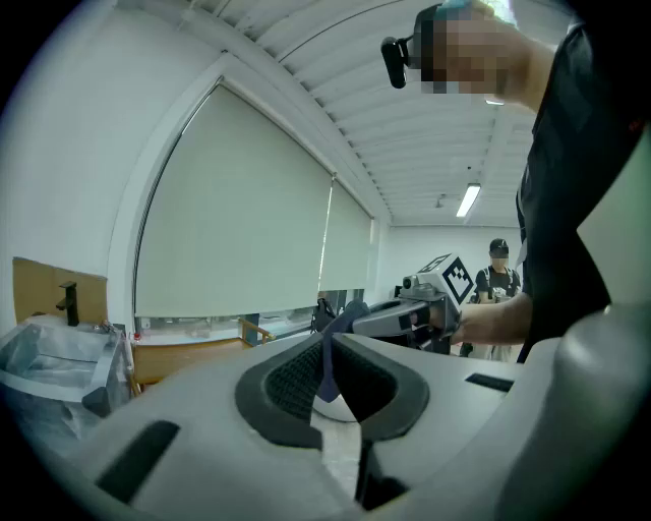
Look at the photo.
Operator: Is the spot at pixel [344, 266] nearer to the point the photo was taken from than the spot at pixel [313, 380]?
Robot: no
Operator: Checking: how far is the spot at pixel [341, 284] from the spot at pixel [192, 176]? Round it. Write numbers in words.
Robot: two hundred sixteen centimetres
Operator: Of the spot at pixel [243, 314] and the spot at pixel [192, 176], which has the smaller depth?
Robot: the spot at pixel [192, 176]
Operator: Quick one: depth of the spot at pixel [341, 284]? Round it. Write numbers in words.
Robot: two hundred thirty-two centimetres
Operator: Estimate depth: the spot at pixel [347, 138]. Round it. Write numbers in words.
Robot: one hundred ninety-five centimetres
